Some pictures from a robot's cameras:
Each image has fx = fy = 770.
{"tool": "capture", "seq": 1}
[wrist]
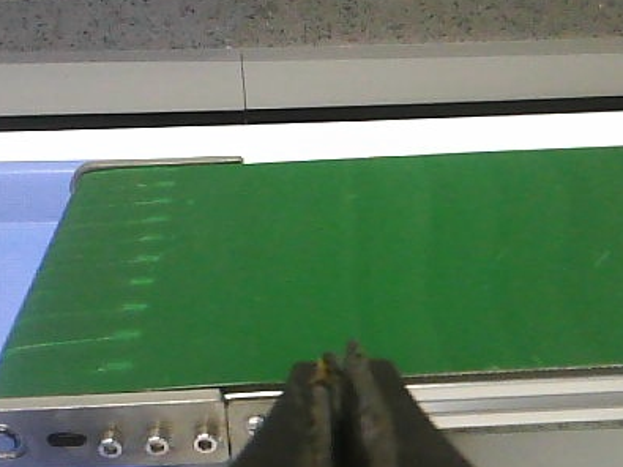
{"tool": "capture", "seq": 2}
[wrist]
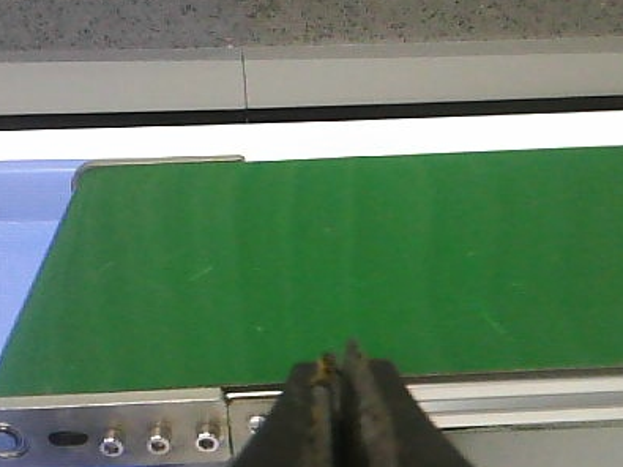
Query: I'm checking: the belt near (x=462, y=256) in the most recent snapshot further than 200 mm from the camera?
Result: Yes
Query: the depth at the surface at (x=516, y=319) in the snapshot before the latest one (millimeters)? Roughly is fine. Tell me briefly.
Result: 267 mm from the camera.
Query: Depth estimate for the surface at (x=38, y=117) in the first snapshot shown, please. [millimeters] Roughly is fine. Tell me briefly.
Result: Estimated at 567 mm.
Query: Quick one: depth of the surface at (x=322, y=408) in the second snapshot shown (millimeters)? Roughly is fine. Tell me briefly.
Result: Roughly 104 mm.
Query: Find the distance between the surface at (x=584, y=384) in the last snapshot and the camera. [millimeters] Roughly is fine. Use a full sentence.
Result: The surface at (x=584, y=384) in the last snapshot sits about 246 mm away.
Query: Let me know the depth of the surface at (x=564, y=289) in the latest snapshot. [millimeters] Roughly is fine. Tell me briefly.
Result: Maybe 279 mm.
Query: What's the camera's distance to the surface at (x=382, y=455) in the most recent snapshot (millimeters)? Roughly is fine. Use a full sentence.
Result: The surface at (x=382, y=455) in the most recent snapshot sits about 88 mm away.
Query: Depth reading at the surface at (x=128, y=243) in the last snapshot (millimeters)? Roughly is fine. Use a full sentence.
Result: The surface at (x=128, y=243) in the last snapshot sits about 315 mm away.
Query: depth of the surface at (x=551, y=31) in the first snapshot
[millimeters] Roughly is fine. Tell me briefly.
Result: I'd say 530 mm.
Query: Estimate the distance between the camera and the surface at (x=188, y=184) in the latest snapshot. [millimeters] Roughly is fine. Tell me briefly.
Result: The depth is 351 mm.
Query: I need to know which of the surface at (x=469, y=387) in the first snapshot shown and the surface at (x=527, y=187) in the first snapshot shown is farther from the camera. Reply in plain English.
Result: Looks like the surface at (x=527, y=187) in the first snapshot shown.
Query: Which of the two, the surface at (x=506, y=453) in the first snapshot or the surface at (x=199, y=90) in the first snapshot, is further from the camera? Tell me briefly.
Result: The surface at (x=199, y=90) in the first snapshot, by depth.
